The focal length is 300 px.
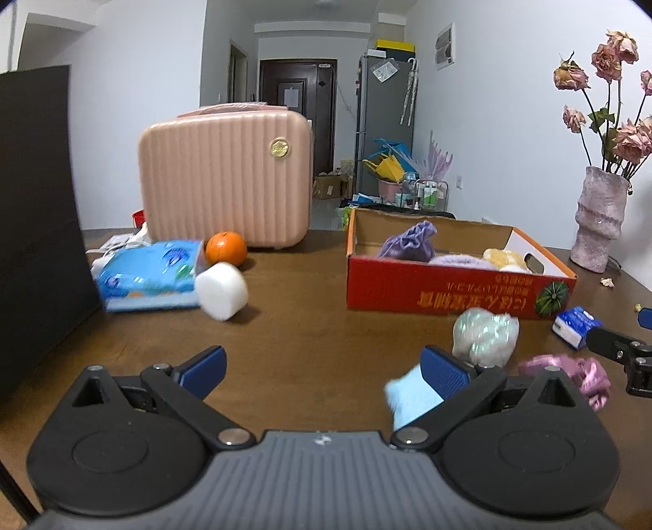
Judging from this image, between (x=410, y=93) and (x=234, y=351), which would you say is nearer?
(x=234, y=351)

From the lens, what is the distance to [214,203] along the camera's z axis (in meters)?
0.472

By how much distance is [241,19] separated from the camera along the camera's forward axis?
268.8cm

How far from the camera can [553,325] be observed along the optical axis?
31.8 cm

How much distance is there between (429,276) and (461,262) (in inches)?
3.39

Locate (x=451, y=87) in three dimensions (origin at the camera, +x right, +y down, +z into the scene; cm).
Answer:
(90.1, -131.8, 174.2)

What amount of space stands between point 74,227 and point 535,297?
0.591 m

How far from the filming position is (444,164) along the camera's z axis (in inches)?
78.83

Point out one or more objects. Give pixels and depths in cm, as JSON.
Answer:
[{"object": "red cardboard box", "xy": [448, 292], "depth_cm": 34.1}]

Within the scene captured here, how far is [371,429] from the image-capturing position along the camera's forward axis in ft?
0.699

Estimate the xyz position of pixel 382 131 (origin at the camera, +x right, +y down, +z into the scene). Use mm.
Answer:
(565, -1392, 2744)

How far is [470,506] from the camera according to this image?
1.42 inches

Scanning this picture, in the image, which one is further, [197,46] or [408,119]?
[408,119]

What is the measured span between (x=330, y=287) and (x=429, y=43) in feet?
9.005

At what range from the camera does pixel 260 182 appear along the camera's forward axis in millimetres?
459

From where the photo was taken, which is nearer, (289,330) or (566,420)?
(566,420)

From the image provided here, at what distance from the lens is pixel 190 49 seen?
6.334 ft

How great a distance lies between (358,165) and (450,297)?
2.816 meters
